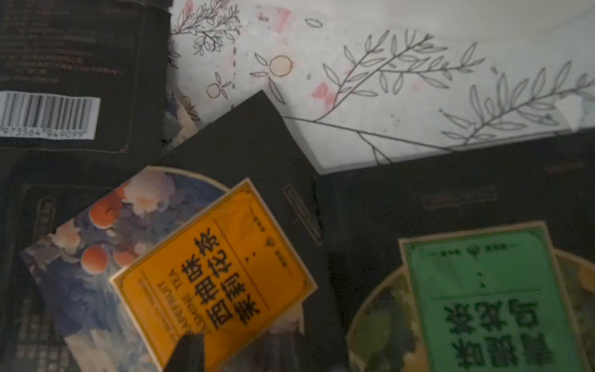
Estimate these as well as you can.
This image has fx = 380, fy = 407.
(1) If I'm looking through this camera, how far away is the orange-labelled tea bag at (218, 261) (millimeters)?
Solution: about 118 mm
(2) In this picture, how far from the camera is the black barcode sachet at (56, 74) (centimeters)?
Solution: about 12.4 cm
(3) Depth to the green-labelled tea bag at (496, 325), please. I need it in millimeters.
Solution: about 115 mm
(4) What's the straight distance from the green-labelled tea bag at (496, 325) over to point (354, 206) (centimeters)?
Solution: about 4.6 cm
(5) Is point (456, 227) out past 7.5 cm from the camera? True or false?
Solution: true
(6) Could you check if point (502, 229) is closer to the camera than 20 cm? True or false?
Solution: true
